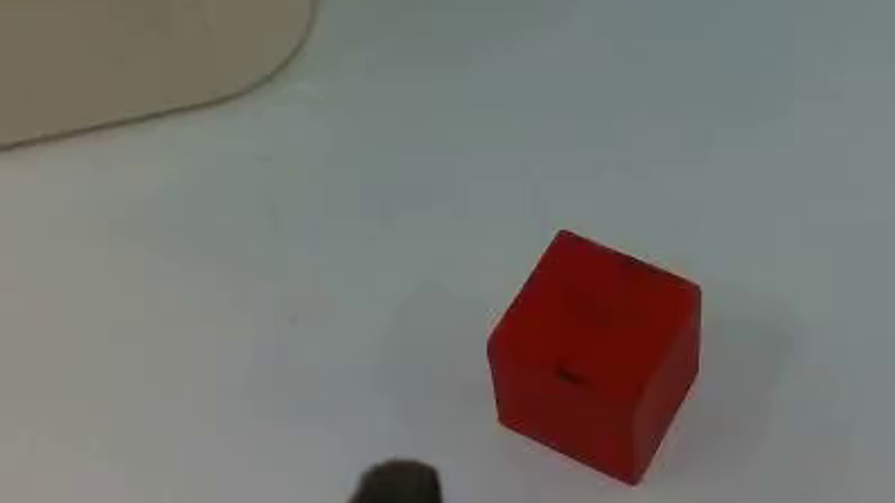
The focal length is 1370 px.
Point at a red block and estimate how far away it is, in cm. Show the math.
Position in the image: (598, 355)
Edges: (550, 446), (640, 259)
Size in pixels = sqrt((640 - 550)**2 + (446 - 259)**2) = 208 px
Actual size ~ 6.4 cm
Depth = focal length * actual size / size in pixels = 1370 * 6.4 / 208 = 42.2 cm
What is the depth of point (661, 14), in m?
0.558
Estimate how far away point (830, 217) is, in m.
0.483
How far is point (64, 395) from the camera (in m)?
0.459
